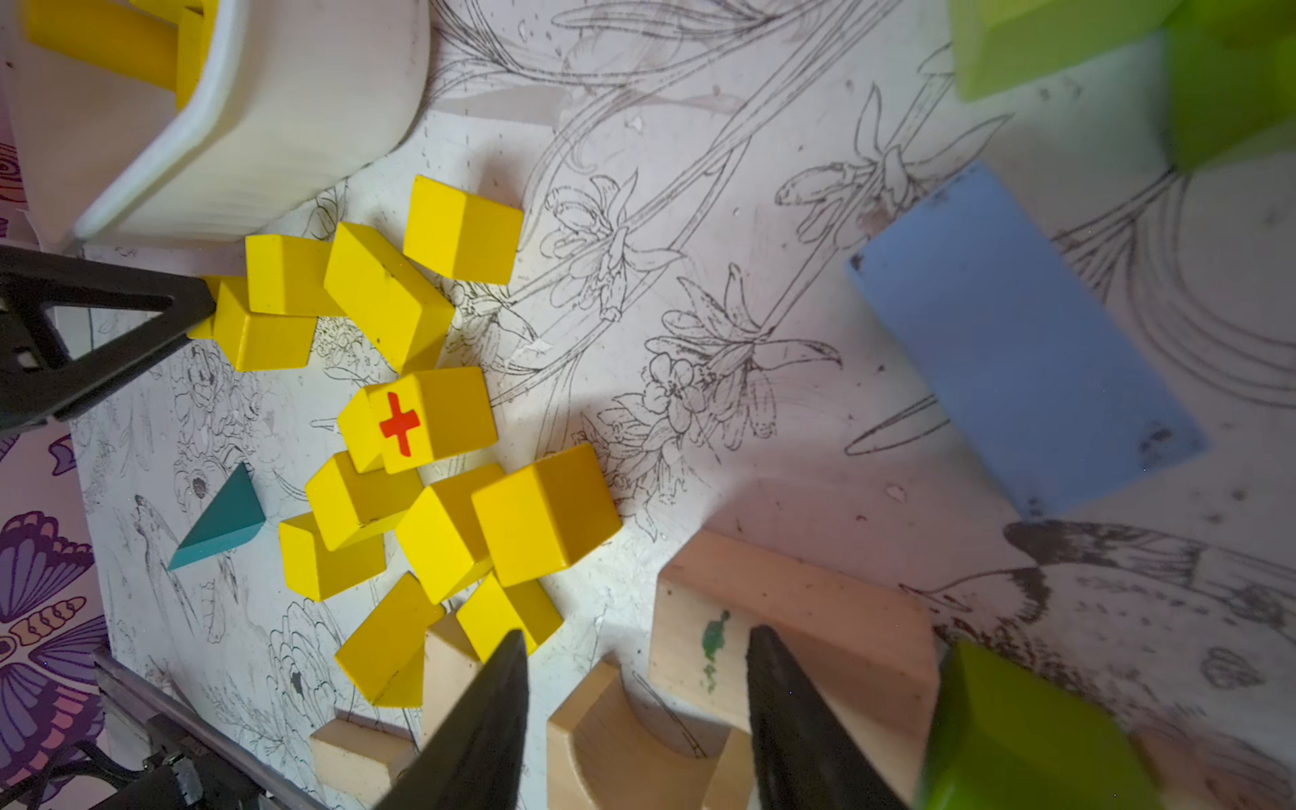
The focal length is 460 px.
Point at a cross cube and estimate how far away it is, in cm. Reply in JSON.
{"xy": [421, 422], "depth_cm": 15.1}
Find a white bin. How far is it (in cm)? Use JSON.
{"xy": [294, 125], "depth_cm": 14.9}
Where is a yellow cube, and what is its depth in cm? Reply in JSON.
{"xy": [262, 341], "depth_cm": 21.5}
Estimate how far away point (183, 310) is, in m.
0.211
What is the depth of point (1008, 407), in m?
0.087
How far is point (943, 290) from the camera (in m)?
0.090
